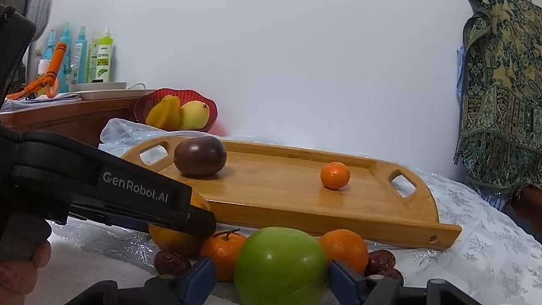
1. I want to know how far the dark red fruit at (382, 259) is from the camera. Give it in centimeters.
19.8 cm
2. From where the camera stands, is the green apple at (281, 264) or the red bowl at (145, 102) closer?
The green apple
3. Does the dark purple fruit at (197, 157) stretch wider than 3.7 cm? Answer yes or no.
Yes
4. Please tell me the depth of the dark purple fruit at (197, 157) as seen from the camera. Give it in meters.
0.320 m
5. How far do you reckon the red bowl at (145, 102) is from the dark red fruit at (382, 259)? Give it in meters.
0.692 m
